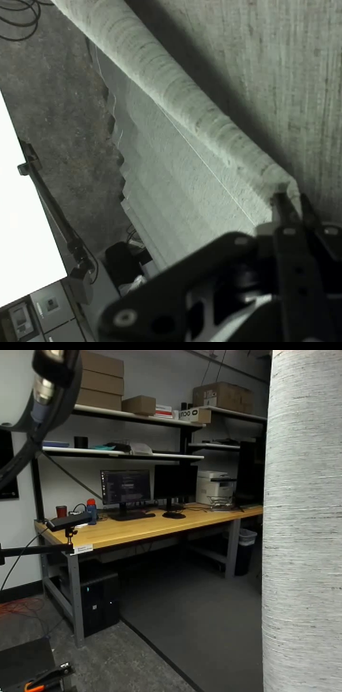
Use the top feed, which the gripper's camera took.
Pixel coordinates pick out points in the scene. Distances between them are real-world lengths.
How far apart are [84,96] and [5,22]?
1.809ft

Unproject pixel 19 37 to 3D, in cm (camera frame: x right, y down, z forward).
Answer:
(-66.3, -59.6, 167.5)

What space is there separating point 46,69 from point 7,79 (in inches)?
7.08

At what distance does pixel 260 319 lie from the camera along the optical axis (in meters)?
0.09

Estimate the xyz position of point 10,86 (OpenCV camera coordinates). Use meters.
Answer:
(-0.771, -0.410, 1.844)

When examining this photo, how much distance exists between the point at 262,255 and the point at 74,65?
193.9cm

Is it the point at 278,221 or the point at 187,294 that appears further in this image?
the point at 278,221

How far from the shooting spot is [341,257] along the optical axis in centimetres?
10.0

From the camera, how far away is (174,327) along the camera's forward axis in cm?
8.7

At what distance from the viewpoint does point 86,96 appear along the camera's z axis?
6.803ft

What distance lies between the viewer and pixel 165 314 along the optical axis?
0.09 metres

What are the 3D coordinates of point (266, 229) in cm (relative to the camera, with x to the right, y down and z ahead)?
(3.8, 2.3, 13.3)

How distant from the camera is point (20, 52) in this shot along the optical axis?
1.74 m

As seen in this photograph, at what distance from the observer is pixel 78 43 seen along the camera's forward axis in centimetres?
181.3

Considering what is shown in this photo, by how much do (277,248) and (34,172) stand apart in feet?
3.23

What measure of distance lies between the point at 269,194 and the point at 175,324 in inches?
3.61

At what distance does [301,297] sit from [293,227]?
0.04 m

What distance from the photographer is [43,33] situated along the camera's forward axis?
1.71 metres

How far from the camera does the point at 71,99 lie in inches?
80.37
